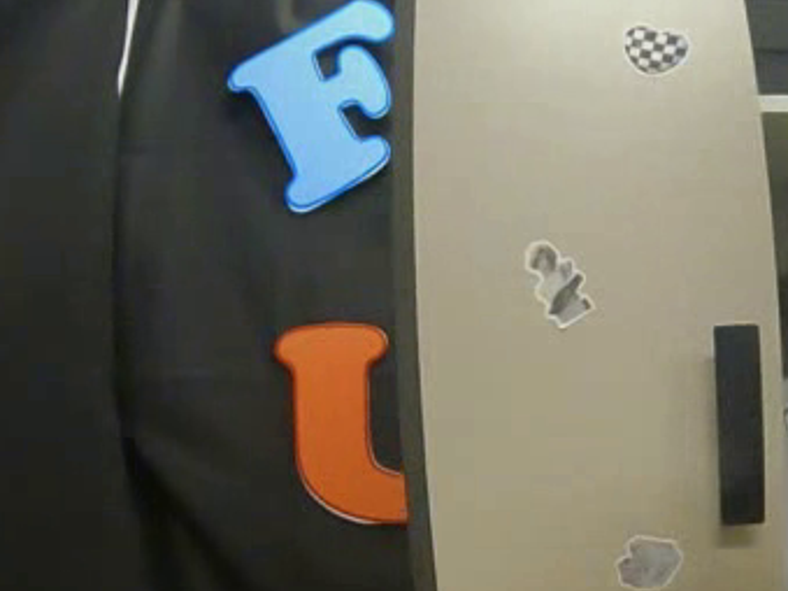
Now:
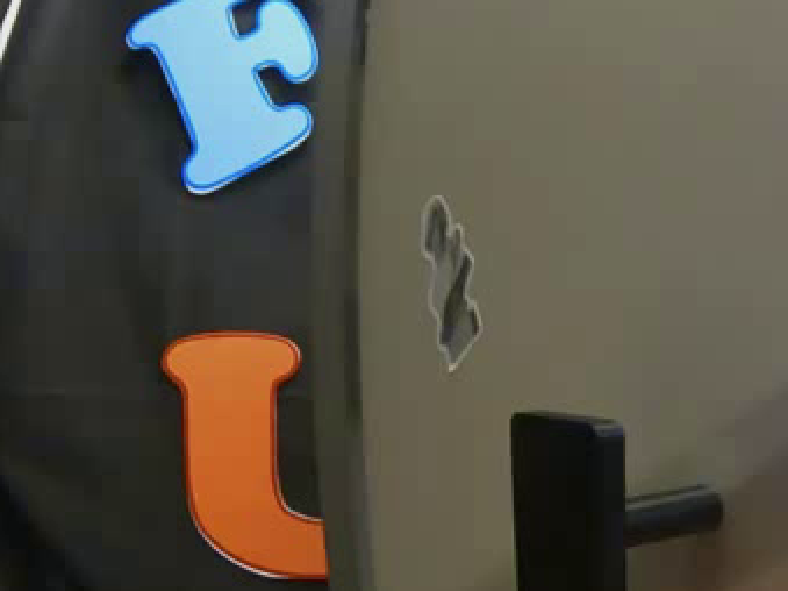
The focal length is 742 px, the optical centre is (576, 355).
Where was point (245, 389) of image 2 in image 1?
[343, 369]
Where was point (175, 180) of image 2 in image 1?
[279, 201]
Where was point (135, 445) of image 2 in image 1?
[253, 417]
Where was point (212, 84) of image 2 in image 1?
[304, 121]
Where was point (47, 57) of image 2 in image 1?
[159, 98]
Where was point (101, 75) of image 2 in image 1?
[208, 113]
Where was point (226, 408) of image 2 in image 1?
[328, 385]
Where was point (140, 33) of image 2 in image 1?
[240, 78]
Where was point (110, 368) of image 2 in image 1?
[232, 355]
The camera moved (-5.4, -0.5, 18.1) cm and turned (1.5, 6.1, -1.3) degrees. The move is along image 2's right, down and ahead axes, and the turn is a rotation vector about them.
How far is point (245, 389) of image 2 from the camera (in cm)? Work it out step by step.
Match in image 1: (343, 369)
Lens distortion: too large to triangulate
Estimated depth ≈ 72.5 cm
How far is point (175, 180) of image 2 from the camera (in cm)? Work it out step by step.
Match in image 1: (279, 201)
Lens distortion: too large to triangulate
Estimated depth ≈ 71.3 cm
